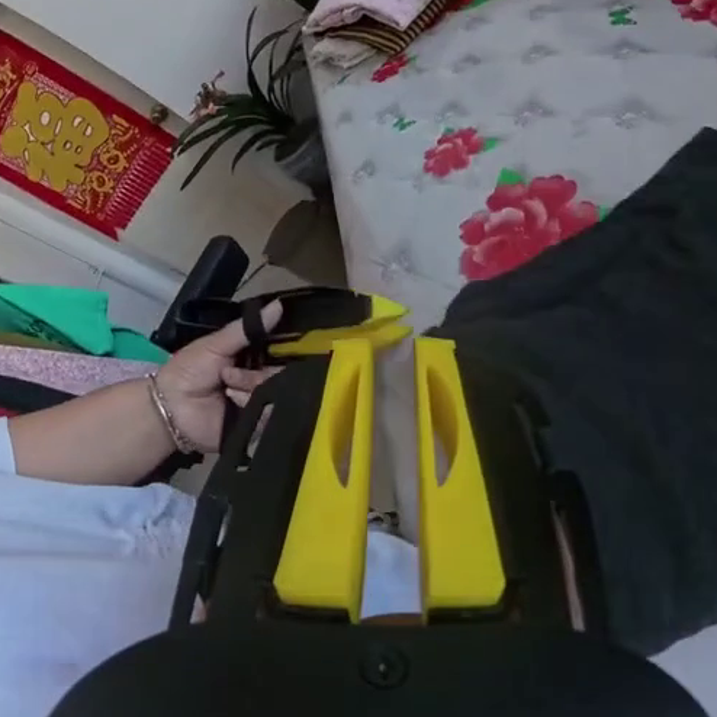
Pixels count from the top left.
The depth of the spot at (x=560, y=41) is 412 mm.
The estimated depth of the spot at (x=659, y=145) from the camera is 285 mm.
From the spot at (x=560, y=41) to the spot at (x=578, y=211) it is 319 mm.
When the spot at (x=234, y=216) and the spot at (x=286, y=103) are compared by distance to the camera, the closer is the spot at (x=286, y=103).
